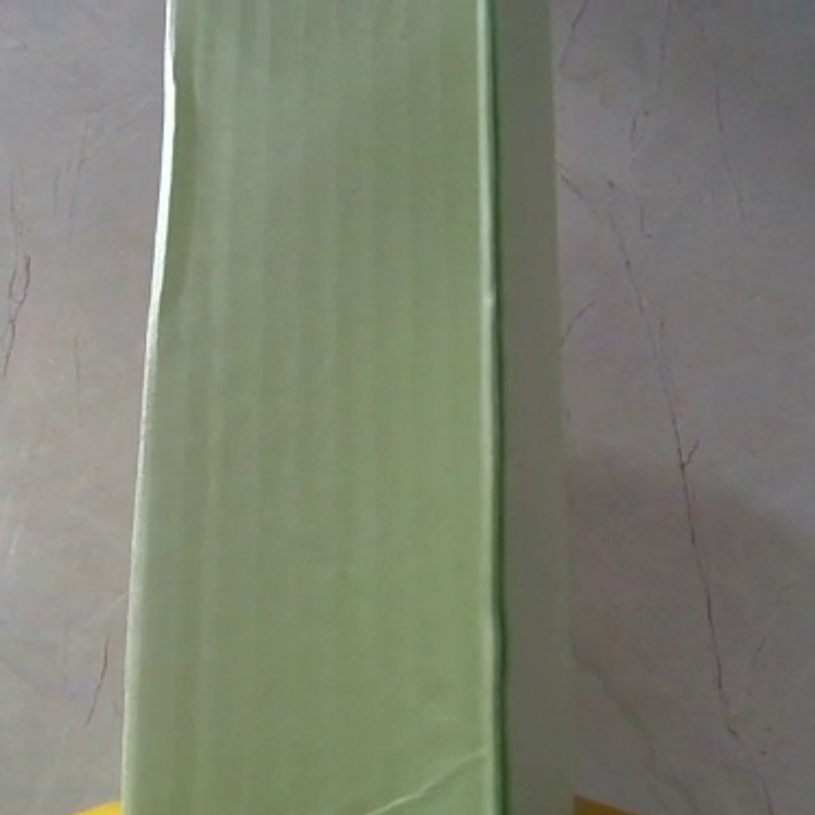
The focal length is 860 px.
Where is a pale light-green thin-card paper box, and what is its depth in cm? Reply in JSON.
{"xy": [350, 704], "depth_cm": 7.3}
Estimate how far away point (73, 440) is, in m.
0.197
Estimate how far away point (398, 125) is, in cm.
8.5
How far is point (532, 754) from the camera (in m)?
0.073
